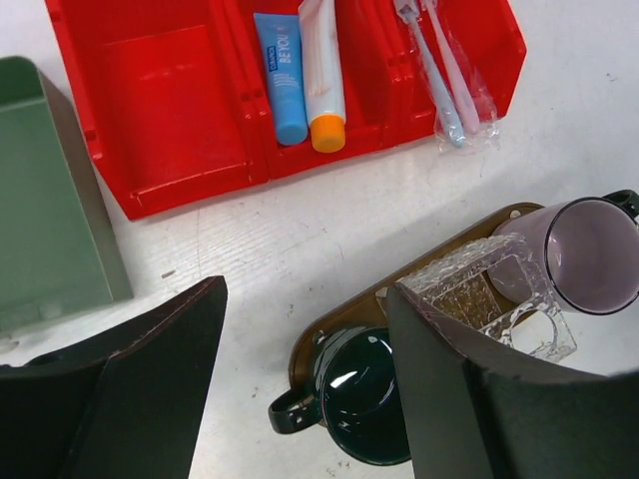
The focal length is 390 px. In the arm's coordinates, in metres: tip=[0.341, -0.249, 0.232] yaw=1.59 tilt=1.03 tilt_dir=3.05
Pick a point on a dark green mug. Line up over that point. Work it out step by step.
Dark green mug: at (351, 391)
Spot straight below the gripper: (272, 293)
Gap right in the picture ≈ 0.066 m
Gap up in the picture ≈ -0.081 m
Picture right, in the arm's axes = (cos(yaw), sin(yaw)) = (cos(1.59), sin(1.59)) = (-0.019, 1.000)
Picture up, in the arm's axes = (-sin(yaw), cos(yaw)) = (-1.000, -0.019)
Move = gap right × picture right + gap up × picture up = 0.066 × (-0.019, 1.000) + (-0.081) × (-1.000, -0.019) = (0.080, 0.068) m
New position = tip + move = (0.341, -0.249) + (0.080, 0.068) = (0.421, -0.181) m
Distance to move = √(0.080² + 0.068²) = 0.105 m
Already lined up (within 0.02 m)? 0.105 ≥ 0.02, so no
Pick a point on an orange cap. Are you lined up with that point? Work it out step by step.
Orange cap: at (326, 127)
Spot straight below the gripper: (272, 293)
Gap right in the picture ≈ 0.035 m
Gap up in the picture ≈ 0.129 m
Picture right, in the arm's axes = (cos(yaw), sin(yaw)) = (cos(1.59), sin(1.59)) = (-0.019, 1.000)
Picture up, in the arm's axes = (-sin(yaw), cos(yaw)) = (-1.000, -0.019)
Move = gap right × picture right + gap up × picture up = 0.035 × (-0.019, 1.000) + 0.129 × (-1.000, -0.019) = (-0.130, 0.033) m
New position = tip + move = (0.341, -0.249) + (-0.130, 0.033) = (0.211, -0.216) m
Distance to move = √((-0.130)² + 0.033²) = 0.134 m
Lined up (within 0.02 m)? 0.134 ≥ 0.02, so no
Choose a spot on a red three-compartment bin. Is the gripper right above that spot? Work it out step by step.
Red three-compartment bin: at (167, 79)
Spot straight below the gripper: (272, 293)
Gap right in the picture ≈ -0.100 m
Gap up in the picture ≈ 0.191 m
Picture right, in the arm's axes = (cos(yaw), sin(yaw)) = (cos(1.59), sin(1.59)) = (-0.019, 1.000)
Picture up, in the arm's axes = (-sin(yaw), cos(yaw)) = (-1.000, -0.019)
Move = gap right × picture right + gap up × picture up = -0.100 × (-0.019, 1.000) + 0.191 × (-1.000, -0.019) = (-0.189, -0.104) m
New position = tip + move = (0.341, -0.249) + (-0.189, -0.104) = (0.152, -0.353) m
Distance to move = √((-0.189)² + (-0.104)²) = 0.216 m
Lined up (within 0.02 m)? 0.216 ≥ 0.02, so no
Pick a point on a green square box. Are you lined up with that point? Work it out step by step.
Green square box: at (61, 259)
Spot straight below the gripper: (272, 293)
Gap right in the picture ≈ -0.179 m
Gap up in the picture ≈ 0.026 m
Picture right, in the arm's axes = (cos(yaw), sin(yaw)) = (cos(1.59), sin(1.59)) = (-0.019, 1.000)
Picture up, in the arm's axes = (-sin(yaw), cos(yaw)) = (-1.000, -0.019)
Move = gap right × picture right + gap up × picture up = -0.179 × (-0.019, 1.000) + 0.026 × (-1.000, -0.019) = (-0.023, -0.179) m
New position = tip + move = (0.341, -0.249) + (-0.023, -0.179) = (0.318, -0.428) m
Distance to move = √((-0.023)² + (-0.179)²) = 0.180 m
Lined up (within 0.02 m)? 0.180 ≥ 0.02, so no
